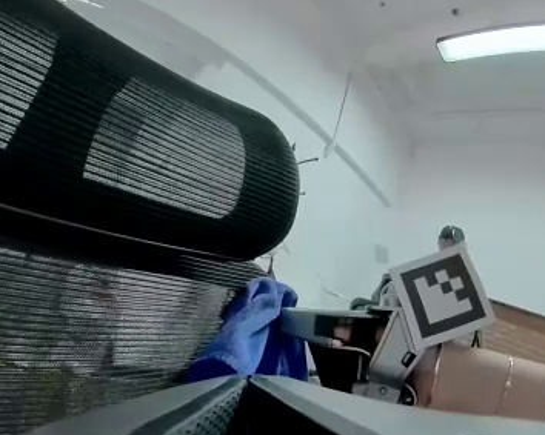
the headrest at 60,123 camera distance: 4 inches.
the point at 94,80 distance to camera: 5 inches.
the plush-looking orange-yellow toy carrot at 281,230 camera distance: No plush-looking orange-yellow toy carrot visible.
